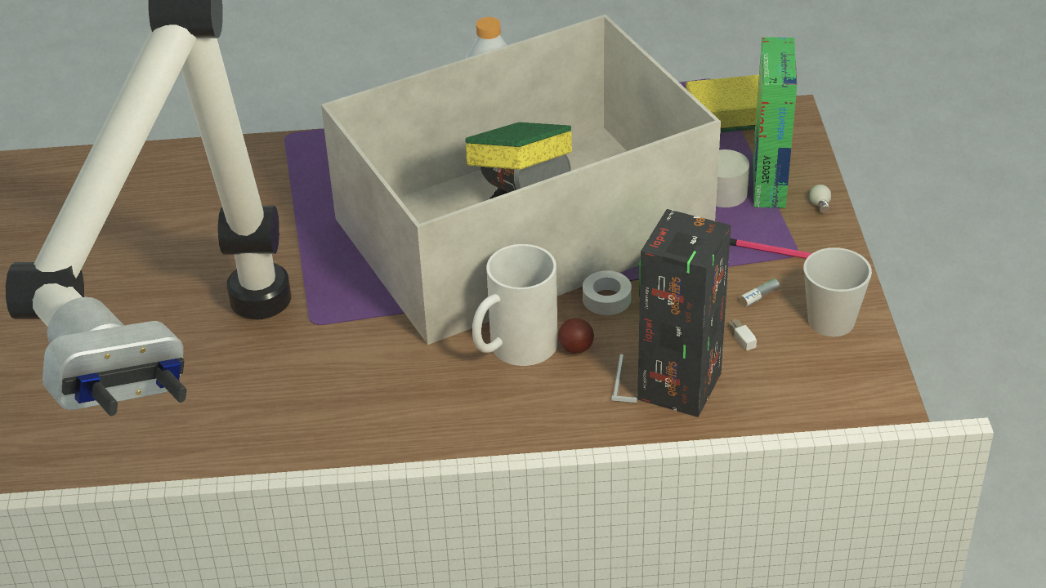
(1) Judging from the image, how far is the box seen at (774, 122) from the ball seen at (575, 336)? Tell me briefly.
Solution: Best guess: 0.36 meters.
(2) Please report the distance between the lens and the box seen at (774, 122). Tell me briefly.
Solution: The box seen at (774, 122) sits about 2.04 meters away.
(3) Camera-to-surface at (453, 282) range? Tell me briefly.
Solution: About 1.92 meters from the camera.
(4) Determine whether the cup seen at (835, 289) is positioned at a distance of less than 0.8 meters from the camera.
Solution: No.
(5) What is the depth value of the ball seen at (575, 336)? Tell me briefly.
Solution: Looks like 1.91 meters.
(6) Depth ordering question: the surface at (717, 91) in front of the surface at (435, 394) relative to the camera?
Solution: No.
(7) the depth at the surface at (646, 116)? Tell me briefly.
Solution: Approximately 2.13 meters.
